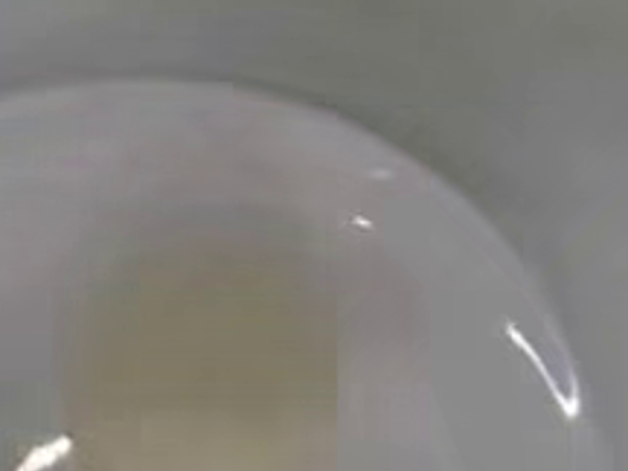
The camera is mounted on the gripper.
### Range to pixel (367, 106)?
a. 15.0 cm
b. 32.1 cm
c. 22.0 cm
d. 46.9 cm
b.

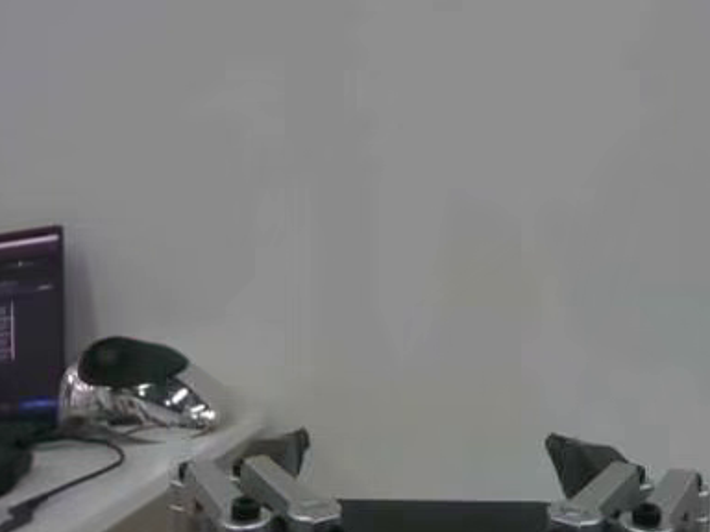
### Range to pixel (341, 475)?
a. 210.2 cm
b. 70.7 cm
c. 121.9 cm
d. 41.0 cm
b.

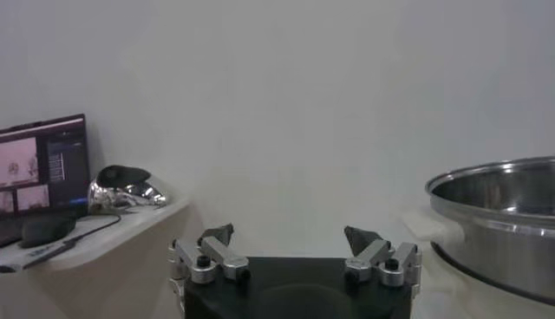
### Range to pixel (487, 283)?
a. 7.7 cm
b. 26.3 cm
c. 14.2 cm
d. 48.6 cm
b.

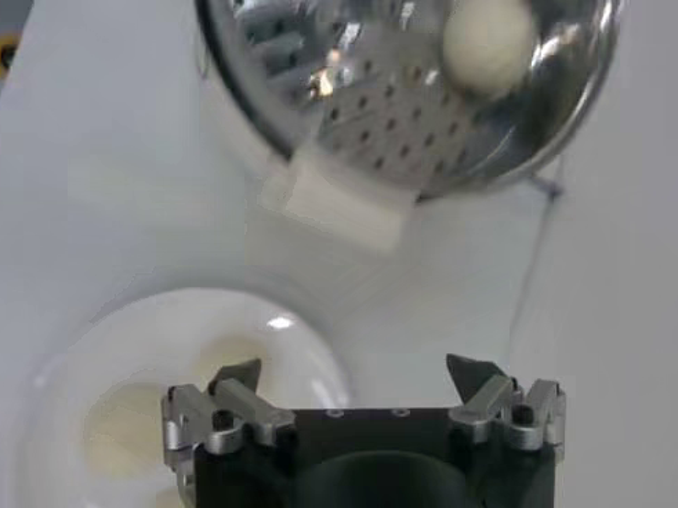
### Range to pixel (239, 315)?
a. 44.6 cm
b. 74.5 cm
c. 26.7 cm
a.

